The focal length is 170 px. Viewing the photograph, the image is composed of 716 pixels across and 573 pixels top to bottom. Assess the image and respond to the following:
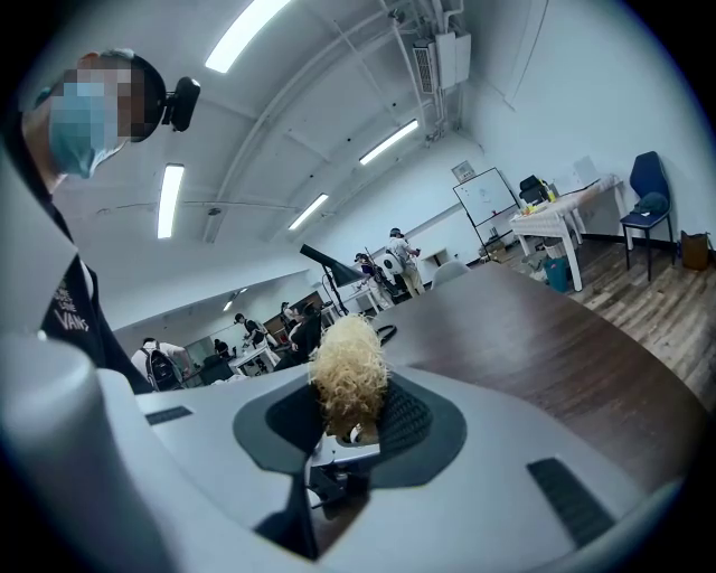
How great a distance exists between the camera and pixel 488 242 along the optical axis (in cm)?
301.8

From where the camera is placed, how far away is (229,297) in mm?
5047

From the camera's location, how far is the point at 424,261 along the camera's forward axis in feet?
12.70

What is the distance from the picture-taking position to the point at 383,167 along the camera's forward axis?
3.50 meters

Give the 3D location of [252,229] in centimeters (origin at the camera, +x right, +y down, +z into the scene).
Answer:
(-262.5, -129.1, 380.2)

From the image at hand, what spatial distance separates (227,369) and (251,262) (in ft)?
8.34

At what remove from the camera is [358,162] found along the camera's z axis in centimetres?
328.1

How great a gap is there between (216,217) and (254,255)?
1.44 metres

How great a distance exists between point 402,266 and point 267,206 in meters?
2.75

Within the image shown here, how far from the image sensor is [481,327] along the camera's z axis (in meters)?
0.39

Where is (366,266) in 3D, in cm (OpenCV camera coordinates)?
(22.9, -30.4, 364.4)

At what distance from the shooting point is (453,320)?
20.46 inches

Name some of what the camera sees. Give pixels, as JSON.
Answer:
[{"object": "scrubber", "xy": [349, 376]}]

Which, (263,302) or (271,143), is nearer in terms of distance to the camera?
(271,143)

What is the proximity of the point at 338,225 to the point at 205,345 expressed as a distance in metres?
5.40

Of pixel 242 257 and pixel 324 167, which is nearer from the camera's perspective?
pixel 324 167

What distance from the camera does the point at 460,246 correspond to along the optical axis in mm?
3510

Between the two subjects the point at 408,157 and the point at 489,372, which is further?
the point at 408,157
